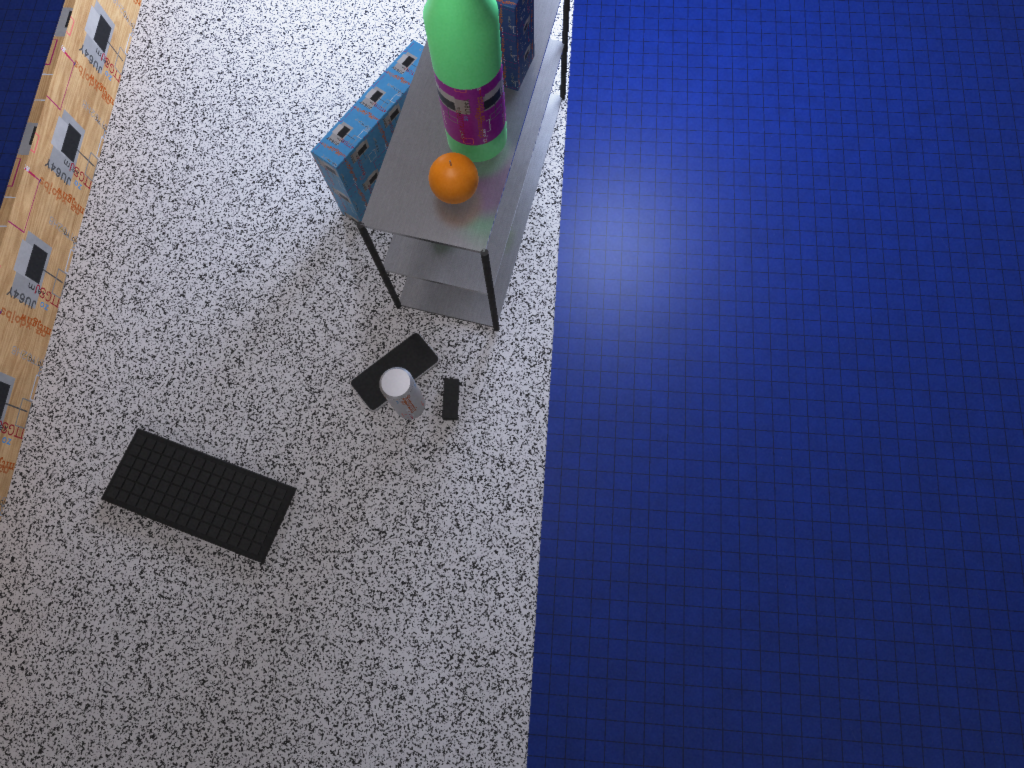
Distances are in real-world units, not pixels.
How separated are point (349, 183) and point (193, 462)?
538 millimetres

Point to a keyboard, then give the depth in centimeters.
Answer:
(200, 495), 121.0 centimeters

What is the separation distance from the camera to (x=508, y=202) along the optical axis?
119.5 centimetres

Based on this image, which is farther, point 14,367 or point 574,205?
point 574,205

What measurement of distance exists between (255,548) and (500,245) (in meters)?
0.629

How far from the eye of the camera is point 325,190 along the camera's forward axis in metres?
1.385

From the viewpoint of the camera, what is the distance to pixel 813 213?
2.100m

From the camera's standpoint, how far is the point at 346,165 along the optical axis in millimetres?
1192

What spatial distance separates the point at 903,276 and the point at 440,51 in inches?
65.67

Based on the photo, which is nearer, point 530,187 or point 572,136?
point 530,187

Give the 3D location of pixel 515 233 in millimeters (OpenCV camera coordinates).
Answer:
(6, -276, 1337)

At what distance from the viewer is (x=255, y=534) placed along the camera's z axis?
1188 millimetres

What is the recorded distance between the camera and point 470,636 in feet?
3.750

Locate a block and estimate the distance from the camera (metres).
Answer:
[450, 399], 1.237 metres

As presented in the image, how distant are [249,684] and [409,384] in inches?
20.87

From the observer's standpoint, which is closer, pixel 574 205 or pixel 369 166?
pixel 369 166

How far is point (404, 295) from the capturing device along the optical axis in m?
1.310

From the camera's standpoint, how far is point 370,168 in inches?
49.50

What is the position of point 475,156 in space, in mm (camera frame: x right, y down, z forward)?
(-52, -325, 1041)
